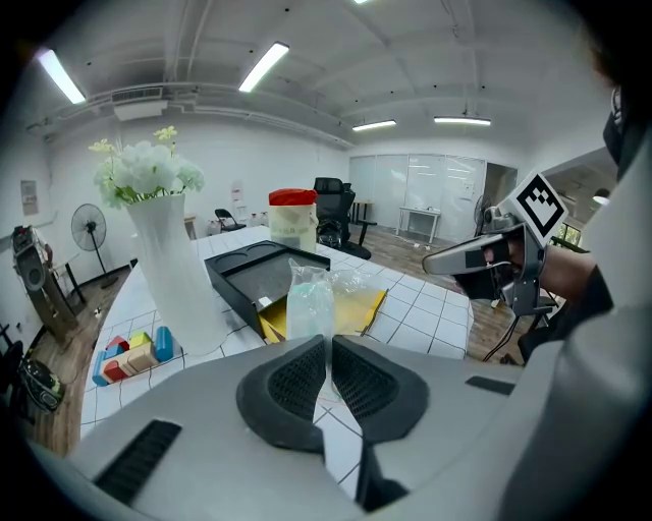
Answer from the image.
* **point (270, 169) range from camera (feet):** 11
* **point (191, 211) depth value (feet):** 8
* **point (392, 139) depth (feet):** 12
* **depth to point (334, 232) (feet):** 5
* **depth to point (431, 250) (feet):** 10
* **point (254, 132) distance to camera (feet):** 9
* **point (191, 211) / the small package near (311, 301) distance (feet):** 12
